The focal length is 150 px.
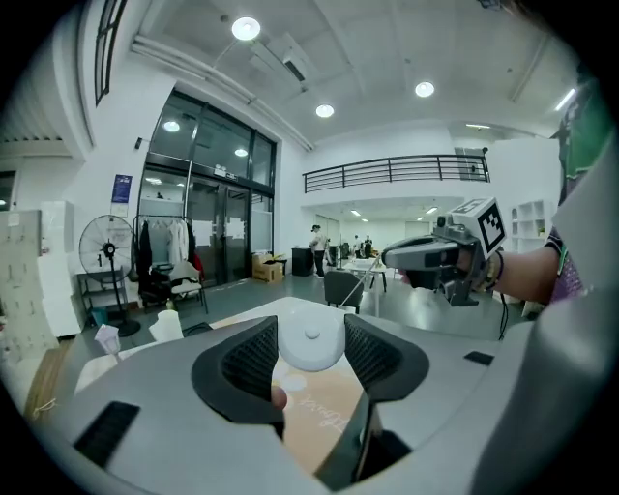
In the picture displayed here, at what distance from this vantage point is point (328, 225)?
774.5 centimetres

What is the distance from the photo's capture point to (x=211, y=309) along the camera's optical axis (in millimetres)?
2109

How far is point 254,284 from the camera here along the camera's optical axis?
3559mm

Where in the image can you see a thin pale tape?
[361,281]

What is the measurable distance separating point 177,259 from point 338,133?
6.340 meters

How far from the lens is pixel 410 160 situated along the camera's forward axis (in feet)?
12.368

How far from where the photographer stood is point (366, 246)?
7564 millimetres

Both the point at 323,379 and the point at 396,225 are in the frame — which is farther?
the point at 396,225

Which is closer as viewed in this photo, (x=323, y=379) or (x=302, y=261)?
(x=323, y=379)

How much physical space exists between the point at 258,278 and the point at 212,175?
2.884 meters

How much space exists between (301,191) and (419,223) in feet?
22.423

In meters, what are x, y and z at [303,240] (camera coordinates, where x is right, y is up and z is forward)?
(-0.260, 0.258, 5.814)

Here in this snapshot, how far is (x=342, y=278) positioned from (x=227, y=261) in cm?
313.4

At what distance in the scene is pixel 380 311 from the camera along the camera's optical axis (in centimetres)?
228.6

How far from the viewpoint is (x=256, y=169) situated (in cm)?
415.8

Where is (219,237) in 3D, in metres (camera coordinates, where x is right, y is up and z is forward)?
(-2.197, 0.227, 3.226)

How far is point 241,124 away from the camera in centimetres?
333.5

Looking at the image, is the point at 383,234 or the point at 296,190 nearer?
the point at 296,190
